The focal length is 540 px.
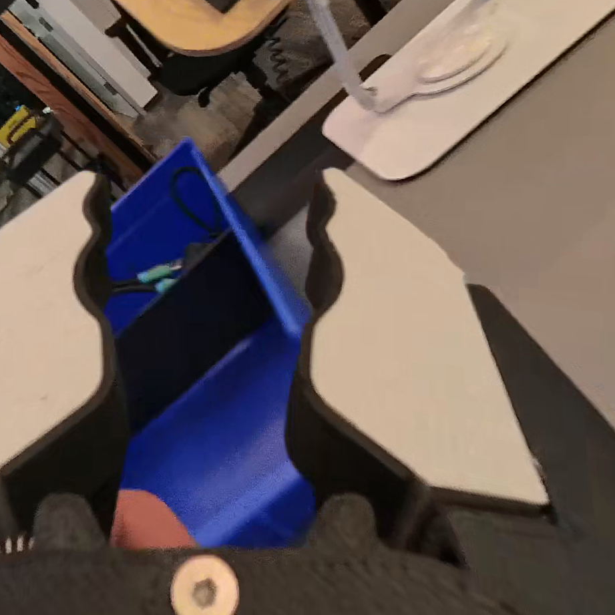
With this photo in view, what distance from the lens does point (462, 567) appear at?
0.064m

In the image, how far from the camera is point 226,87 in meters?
3.004

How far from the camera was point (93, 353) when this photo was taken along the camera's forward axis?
0.246ft

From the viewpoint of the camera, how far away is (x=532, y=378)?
8.4cm

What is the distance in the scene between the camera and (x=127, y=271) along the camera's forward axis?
479 millimetres

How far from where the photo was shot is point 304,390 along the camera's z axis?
0.250 ft

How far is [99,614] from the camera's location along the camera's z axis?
0.050 m

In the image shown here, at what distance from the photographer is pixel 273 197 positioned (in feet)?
1.636
